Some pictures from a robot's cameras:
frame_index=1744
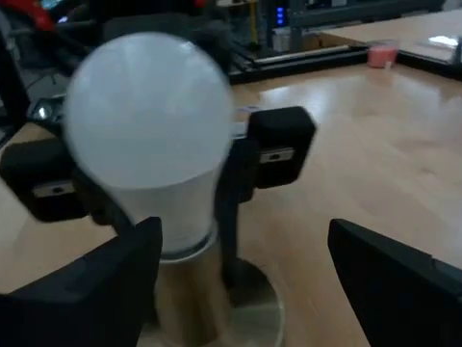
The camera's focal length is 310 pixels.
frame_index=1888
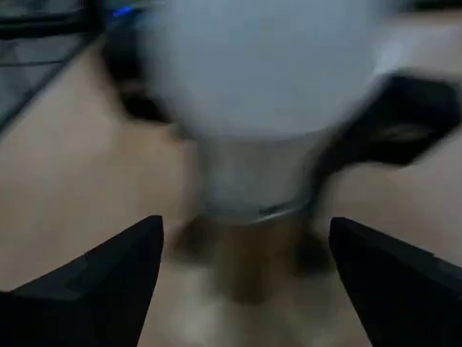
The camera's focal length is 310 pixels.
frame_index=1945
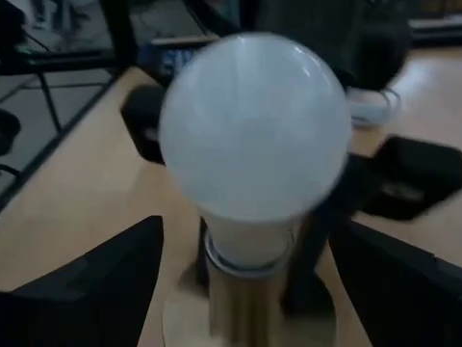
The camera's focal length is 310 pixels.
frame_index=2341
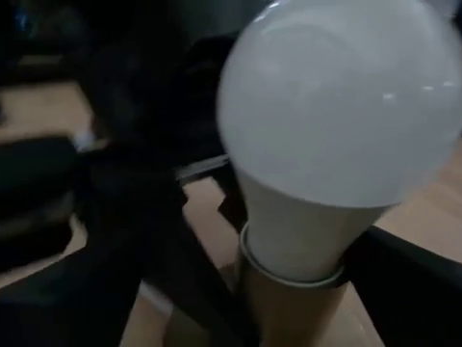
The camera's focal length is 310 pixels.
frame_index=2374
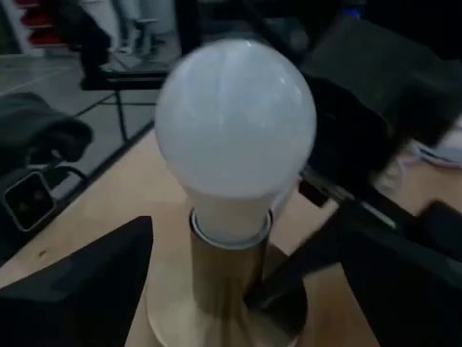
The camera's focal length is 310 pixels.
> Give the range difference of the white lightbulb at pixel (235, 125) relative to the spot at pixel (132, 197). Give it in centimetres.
-22.3 cm.
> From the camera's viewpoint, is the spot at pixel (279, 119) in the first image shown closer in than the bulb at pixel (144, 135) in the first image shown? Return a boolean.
False
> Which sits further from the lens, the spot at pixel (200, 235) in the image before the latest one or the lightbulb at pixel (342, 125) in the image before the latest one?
The spot at pixel (200, 235) in the image before the latest one.
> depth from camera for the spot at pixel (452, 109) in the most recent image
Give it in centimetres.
13.0 cm.
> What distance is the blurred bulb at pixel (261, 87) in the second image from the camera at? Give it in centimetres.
7.1 cm.
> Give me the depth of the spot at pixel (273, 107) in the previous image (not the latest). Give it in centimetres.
6.6 cm.
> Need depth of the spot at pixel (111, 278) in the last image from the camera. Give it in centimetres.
7.3 cm.
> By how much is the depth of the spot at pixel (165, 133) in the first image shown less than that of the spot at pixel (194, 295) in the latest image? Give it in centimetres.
10.8 cm.
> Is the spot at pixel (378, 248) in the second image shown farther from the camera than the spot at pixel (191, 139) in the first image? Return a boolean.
False
